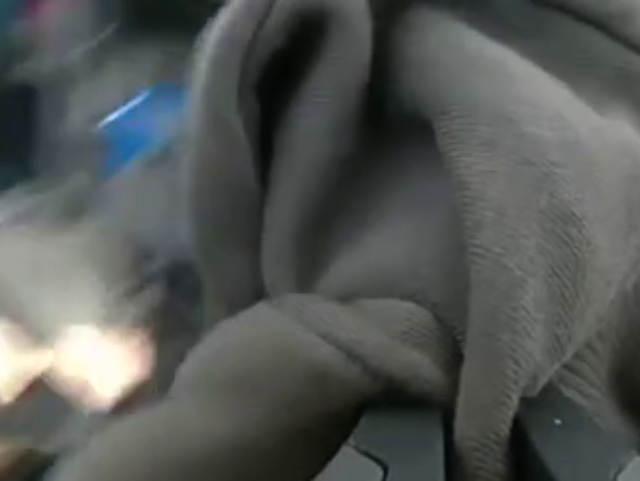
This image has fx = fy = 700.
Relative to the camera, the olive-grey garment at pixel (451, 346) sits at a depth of 0.092 metres.
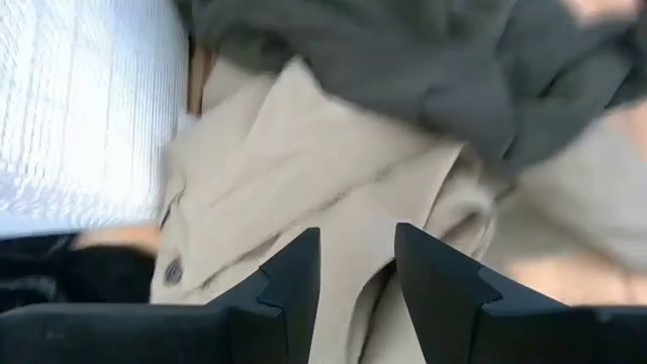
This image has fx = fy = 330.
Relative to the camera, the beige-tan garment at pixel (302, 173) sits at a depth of 0.194 metres.
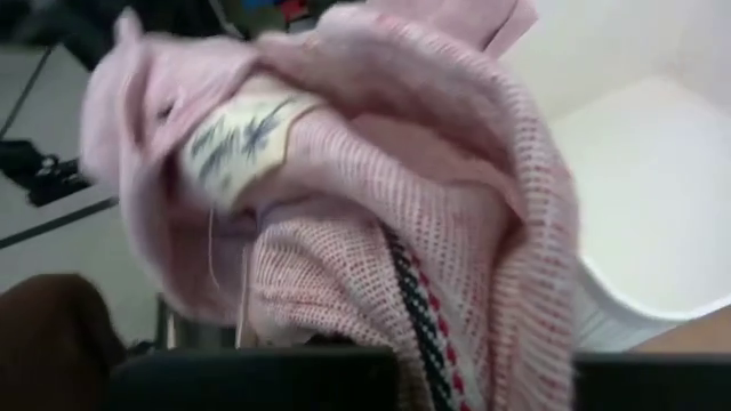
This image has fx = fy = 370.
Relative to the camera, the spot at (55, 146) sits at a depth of 2.245 metres.
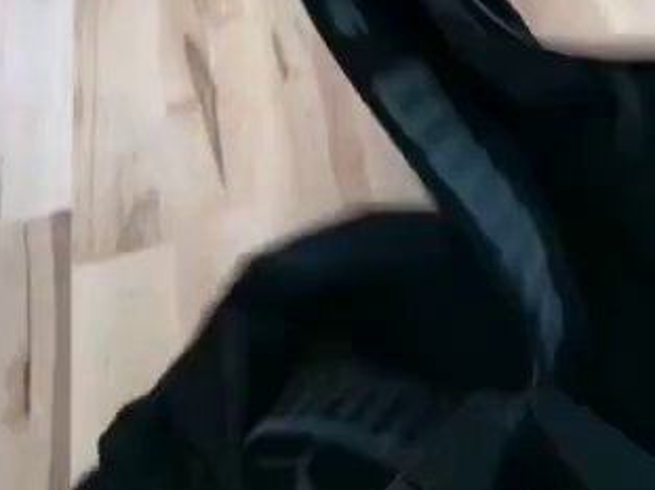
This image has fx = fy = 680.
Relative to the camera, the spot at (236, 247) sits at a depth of 0.306 metres.
